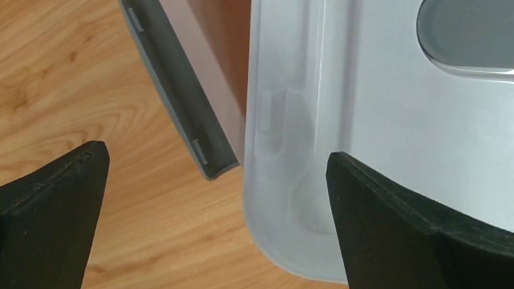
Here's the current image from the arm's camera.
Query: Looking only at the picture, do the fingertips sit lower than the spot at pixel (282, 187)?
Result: no
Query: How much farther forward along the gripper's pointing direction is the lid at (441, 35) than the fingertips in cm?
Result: approximately 3.9 cm
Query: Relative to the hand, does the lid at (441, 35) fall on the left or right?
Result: right
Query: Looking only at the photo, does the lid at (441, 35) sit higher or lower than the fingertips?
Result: higher
